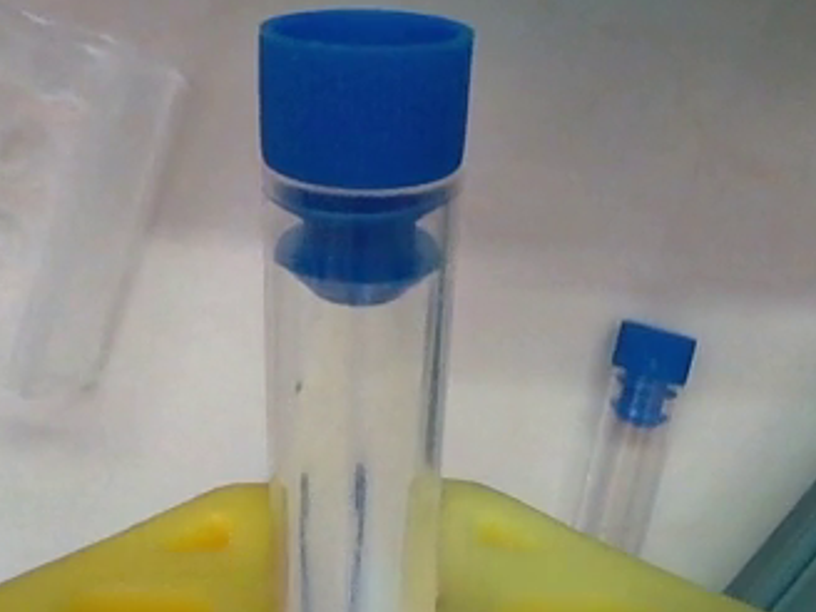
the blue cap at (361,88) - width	0.6 inches.
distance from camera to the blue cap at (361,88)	2.6 inches.
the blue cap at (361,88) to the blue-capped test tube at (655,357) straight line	6.0 inches.
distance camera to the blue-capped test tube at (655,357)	7.8 inches.
